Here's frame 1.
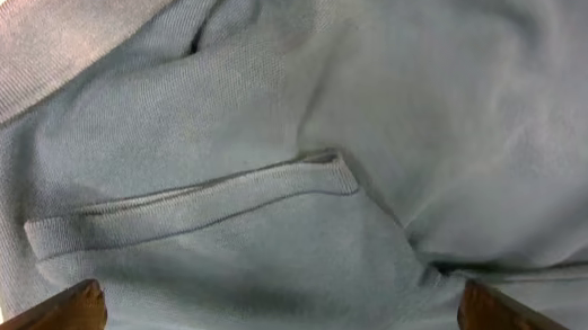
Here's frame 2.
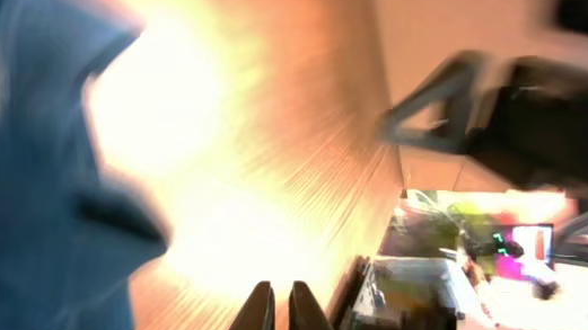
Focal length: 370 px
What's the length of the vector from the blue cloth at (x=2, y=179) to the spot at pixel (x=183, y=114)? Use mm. Around 132 millimetres.
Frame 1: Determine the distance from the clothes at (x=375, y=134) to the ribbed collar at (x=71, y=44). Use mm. Around 156 millimetres.
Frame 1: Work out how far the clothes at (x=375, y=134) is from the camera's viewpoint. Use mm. Around 209 millimetres.
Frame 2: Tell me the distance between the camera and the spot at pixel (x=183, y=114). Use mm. Around 287 millimetres.
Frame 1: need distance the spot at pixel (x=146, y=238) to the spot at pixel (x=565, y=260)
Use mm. Around 271 millimetres.
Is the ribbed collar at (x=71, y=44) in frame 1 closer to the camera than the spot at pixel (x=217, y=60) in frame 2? Yep.
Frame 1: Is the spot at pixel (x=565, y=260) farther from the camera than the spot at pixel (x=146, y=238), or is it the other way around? The spot at pixel (x=565, y=260).
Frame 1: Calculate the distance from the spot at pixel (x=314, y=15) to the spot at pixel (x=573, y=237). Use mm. Around 222 millimetres.
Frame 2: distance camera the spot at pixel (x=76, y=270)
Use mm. Around 207 millimetres.
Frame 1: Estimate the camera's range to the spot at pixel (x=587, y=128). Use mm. Around 232 millimetres.
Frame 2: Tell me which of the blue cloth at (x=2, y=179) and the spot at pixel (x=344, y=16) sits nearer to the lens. The blue cloth at (x=2, y=179).
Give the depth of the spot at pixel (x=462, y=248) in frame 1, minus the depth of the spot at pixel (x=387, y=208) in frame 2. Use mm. -562 millimetres.
